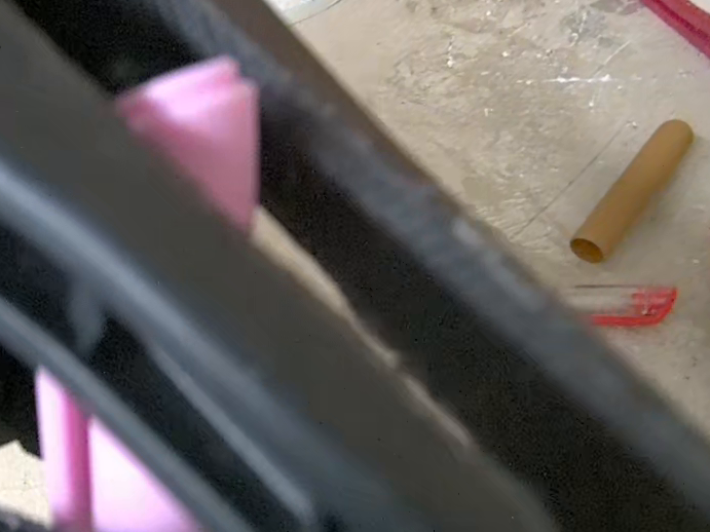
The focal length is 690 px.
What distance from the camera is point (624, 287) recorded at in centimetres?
28.6

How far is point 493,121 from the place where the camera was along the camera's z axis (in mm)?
338

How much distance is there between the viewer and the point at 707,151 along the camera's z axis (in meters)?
0.315

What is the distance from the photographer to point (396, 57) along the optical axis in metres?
0.369

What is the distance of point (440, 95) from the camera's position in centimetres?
35.1

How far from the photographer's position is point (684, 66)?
1.111ft

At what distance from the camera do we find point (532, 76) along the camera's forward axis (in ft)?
1.145

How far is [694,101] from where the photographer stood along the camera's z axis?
0.328 m
